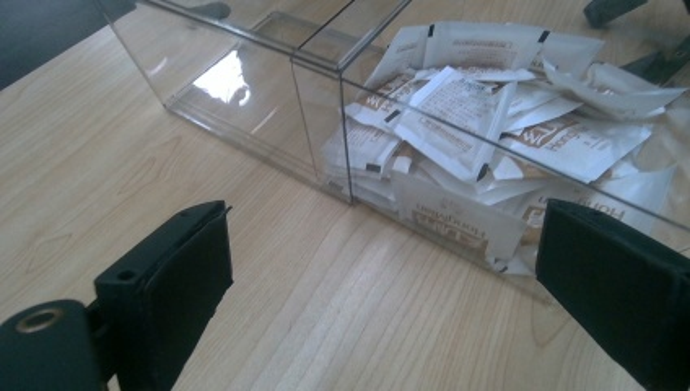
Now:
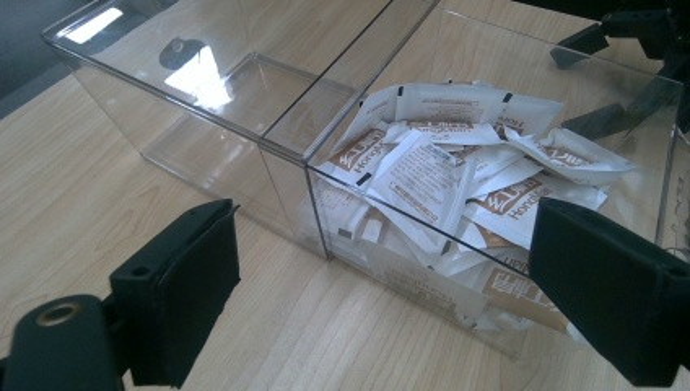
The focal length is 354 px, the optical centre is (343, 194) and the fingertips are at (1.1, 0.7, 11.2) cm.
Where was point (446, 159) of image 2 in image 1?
[481, 90]
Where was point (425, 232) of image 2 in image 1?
[459, 159]
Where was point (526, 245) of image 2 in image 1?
[566, 174]
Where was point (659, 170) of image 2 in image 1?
out of view
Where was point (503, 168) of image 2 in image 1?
[539, 105]
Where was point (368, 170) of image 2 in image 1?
[397, 107]
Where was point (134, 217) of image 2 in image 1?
[156, 164]
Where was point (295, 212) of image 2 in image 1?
[320, 152]
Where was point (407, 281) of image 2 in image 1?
[437, 218]
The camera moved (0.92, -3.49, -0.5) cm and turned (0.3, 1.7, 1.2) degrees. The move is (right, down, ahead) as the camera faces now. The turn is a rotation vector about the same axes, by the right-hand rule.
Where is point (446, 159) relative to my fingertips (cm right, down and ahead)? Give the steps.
Same point in image 1: (481, 90)
Lens distortion: small
Corrected for the turn = (481, 90) rotated by (-0.3, -1.7, -1.2) degrees = (467, 90)
Disparity in y = 90 - 159 = -69 px
Pixels from centre = 90 - 194 = -104 px
Depth = (focal length * move down - pixels from centre * move ahead) / disparity = (354 * (-3.49) - (-104) * (-0.5)) / (-69) = (-1235.46 - 52) / (-69) = -1287.46 / (-69) = 18.7 cm
Right of the camera = (x - centre x) * depth / focal length = (446 - 343) * 18.7 / 354 = 5.4 cm
Down from the camera = (y - centre y) * depth / focal length = (159 - 194) * 18.7 / 354 = -1.8 cm
From the fingertips = (right, down, depth) - fingertips = (5.4, -1.8, 18.7) - (1.1, 0.7, 11.2) = (4.3, -2.5, 7.5) cm
Between the fingers? no
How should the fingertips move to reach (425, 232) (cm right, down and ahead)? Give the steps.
Same point in image 1: (459, 159)
Lens distortion: small
Corrected for the turn = (459, 159) rotated by (-0.3, -1.7, -1.2) degrees = (447, 159)
Disparity in y = 159 - 232 = -73 px
Pixels from centre = 159 - 194 = -35 px
Depth = (focal length * move down - pixels from centre * move ahead) / disparity = (354 * (-3.49) - (-35) * (-0.5)) / (-73) = (-1235.46 - 17.5) / (-73) = -1252.96 / (-73) = 17.2 cm
Right of the camera = (x - centre x) * depth / focal length = (425 - 343) * 17.2 / 354 = 4.0 cm
Down from the camera = (y - centre y) * depth / focal length = (232 - 194) * 17.2 / 354 = 1.8 cm
From the fingertips = (right, down, depth) - fingertips = (4.0, 1.8, 17.2) - (1.1, 0.7, 11.2) = (2.9, 1.1, 6.0) cm
Between the fingers? no
